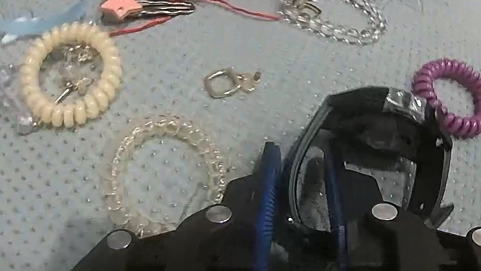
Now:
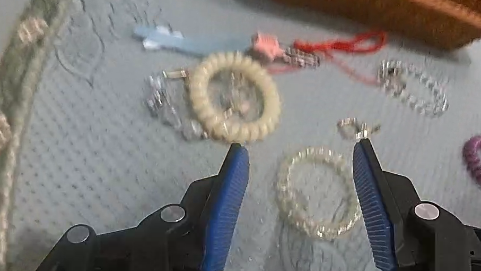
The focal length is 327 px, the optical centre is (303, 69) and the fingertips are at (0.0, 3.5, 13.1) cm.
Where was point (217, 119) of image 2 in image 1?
[41, 103]
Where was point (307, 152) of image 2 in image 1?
[148, 126]
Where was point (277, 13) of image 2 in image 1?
out of view
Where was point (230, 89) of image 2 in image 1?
[66, 65]
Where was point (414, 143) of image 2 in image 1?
[327, 86]
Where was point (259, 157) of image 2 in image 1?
[88, 142]
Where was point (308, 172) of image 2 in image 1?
[147, 153]
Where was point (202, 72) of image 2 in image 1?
[31, 53]
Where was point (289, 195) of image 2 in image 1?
[119, 185]
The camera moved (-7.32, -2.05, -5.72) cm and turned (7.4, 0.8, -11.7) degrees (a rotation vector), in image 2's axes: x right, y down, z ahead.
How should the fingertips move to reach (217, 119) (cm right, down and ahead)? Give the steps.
Match in image 1: (41, 103)
Lens distortion: too large to triangulate
Depth by eye ≈ 16.2 cm
Right of the camera = (x − centre x) × depth ÷ focal length = (217 − 303) × 16.2 ÷ 327 = -4.3 cm
Down from the camera = (y − centre y) × depth ÷ focal length = (119 − 69) × 16.2 ÷ 327 = 2.5 cm
Offset = (right, down, depth) − fingertips = (-4.3, 2.5, 16.2) − (0.0, 3.5, 13.1) = (-4.3, -1.0, 3.1) cm
Between the fingers? no
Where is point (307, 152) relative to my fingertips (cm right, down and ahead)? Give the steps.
Match in image 1: (148, 126)
Lens distortion: noticeable, but triangulation still works here
With the camera's turn undone = (148, 126) rotated by (-7.4, -0.8, 11.7) degrees = (125, 136)
Disparity in x = 125 − 307 = -182 px
Pixels from centre = 125 − 303 = -178 px
Depth = (focal length × move right − pixels from centre × move ahead) ÷ disparity = (327 × (-7.32) − (-178) × (-5.72)) ÷ (-182) = (-2393.64 − 1018.16) ÷ (-182) = -3411.8 ÷ (-182) = 18.7 cm
Right of the camera ≈ 0.3 cm
Down from the camera ≈ 4.9 cm
Offset = (right, down, depth) − fingertips = (0.3, 4.9, 18.7) − (0.0, 3.5, 13.1) = (0.3, 1.4, 5.6) cm
Between the fingers? no
